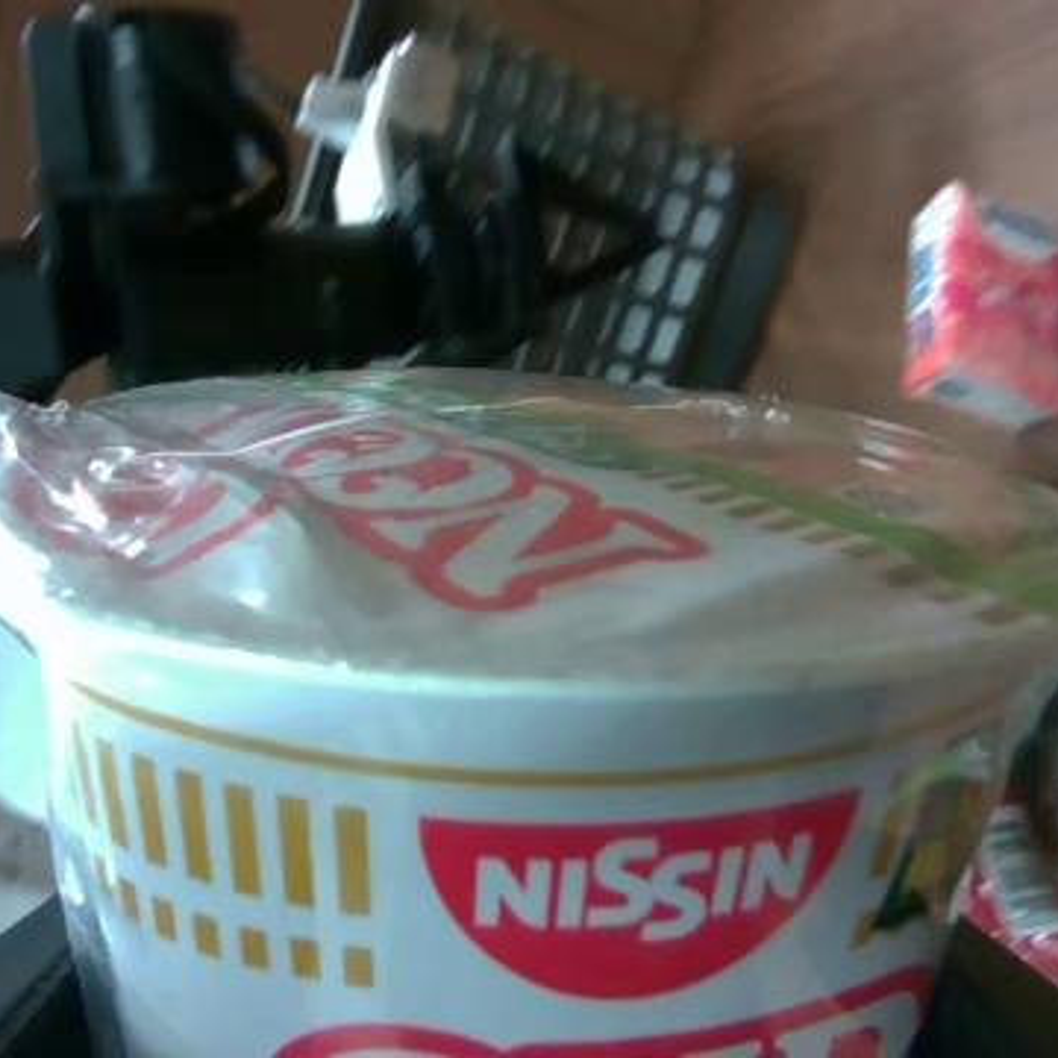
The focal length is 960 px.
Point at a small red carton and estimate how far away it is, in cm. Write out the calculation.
Position in the image: (991, 260)
Edge pixels: (986, 417), (995, 200)
Span in the image = √((995 - 986)² + (417 - 200)²) = 217 px
Real span ≈ 7.6 cm
Depth = focal length × real span / span in the image = 960 × 7.6 / 217 = 33.6 cm
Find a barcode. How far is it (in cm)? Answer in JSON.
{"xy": [1035, 915], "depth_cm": 24.5}
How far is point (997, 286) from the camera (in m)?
0.320
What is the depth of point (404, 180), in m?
0.367
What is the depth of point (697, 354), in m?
0.591
